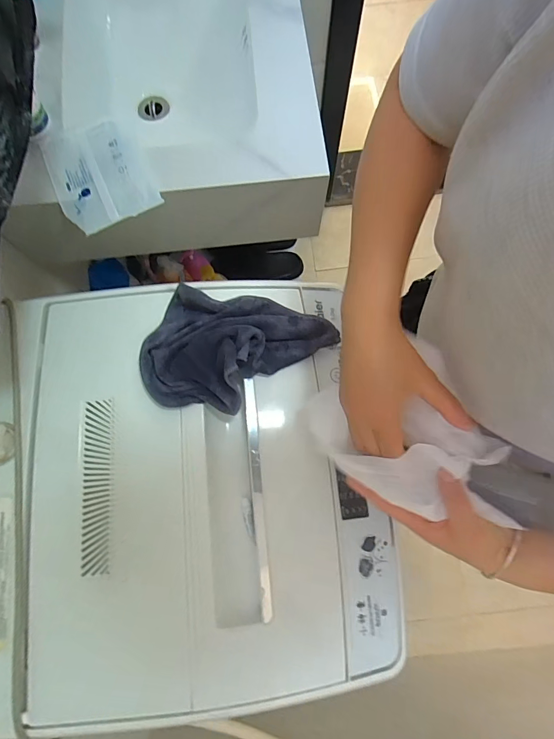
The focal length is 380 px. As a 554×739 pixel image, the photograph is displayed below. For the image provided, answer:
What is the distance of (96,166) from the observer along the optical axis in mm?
538

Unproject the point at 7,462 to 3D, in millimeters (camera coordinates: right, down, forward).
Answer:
(-312, 107, 443)

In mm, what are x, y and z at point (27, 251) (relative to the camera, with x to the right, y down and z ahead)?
(-420, -199, 640)

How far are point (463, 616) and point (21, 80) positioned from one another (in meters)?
1.589

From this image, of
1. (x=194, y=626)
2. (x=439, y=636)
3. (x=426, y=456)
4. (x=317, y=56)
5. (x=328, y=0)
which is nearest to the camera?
(x=426, y=456)

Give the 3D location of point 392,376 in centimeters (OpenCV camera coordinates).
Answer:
(9.8, 0.6, 32.8)

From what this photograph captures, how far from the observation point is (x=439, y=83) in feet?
0.894

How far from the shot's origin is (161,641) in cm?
40.2

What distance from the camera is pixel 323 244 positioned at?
1491 millimetres

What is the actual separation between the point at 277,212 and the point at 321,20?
0.695m

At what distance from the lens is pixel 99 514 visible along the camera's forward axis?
429 mm

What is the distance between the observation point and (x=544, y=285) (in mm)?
203

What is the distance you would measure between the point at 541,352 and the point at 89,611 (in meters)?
0.468

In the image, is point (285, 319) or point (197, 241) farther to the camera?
point (197, 241)

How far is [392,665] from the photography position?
1.388ft

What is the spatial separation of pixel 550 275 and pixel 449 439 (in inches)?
7.62

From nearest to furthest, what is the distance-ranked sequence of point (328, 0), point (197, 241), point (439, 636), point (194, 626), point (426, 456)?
point (426, 456), point (194, 626), point (197, 241), point (328, 0), point (439, 636)

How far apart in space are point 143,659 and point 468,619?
1.200 metres

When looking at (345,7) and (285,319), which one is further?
(345,7)

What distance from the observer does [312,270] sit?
1.511 metres

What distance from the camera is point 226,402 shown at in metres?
0.446

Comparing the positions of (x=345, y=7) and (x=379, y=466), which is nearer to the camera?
(x=379, y=466)

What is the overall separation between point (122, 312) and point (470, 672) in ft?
4.009
